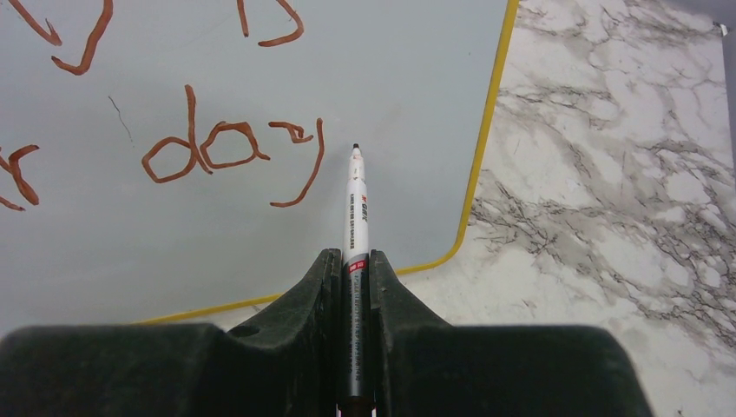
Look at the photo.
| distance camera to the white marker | 15.7 centimeters. |
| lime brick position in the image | Lime brick not visible. |
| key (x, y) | Key not found. |
